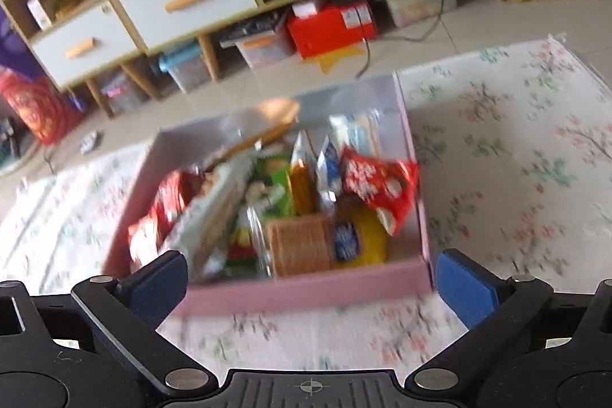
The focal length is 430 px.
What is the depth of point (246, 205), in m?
0.306
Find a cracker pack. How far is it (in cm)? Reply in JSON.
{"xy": [298, 244], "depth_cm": 25.7}
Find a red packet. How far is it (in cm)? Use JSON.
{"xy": [378, 184], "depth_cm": 27.4}
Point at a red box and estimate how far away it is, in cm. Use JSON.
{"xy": [332, 28], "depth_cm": 112.0}
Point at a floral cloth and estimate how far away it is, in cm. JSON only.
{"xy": [569, 170], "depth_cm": 28.1}
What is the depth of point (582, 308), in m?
0.073
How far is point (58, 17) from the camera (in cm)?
111.4
